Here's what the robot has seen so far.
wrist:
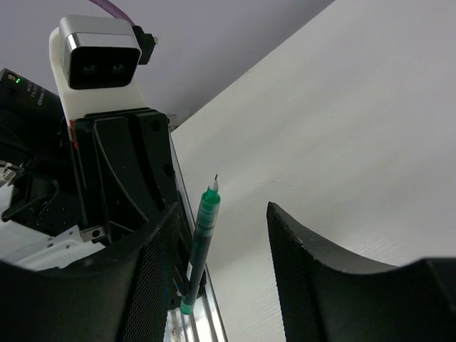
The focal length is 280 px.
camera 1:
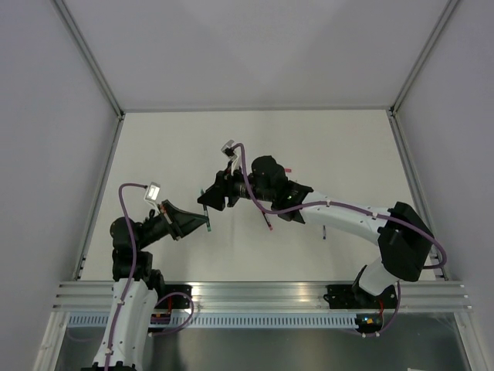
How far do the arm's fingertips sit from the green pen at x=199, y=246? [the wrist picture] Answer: That's about 2.3 centimeters.
